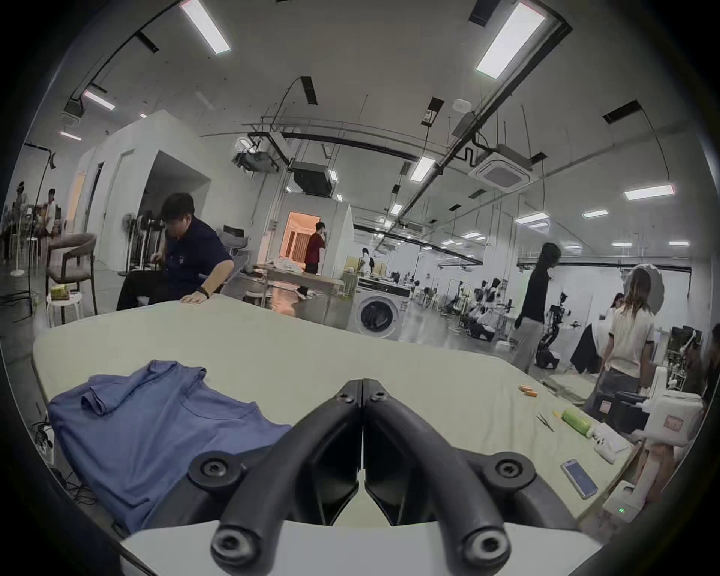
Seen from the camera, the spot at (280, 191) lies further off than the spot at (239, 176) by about 126 cm.
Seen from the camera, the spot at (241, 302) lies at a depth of 116 cm.
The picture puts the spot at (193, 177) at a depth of 384 cm.
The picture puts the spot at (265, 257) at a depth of 677 cm.
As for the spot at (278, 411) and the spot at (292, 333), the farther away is the spot at (292, 333).
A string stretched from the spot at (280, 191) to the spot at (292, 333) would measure 684 cm.
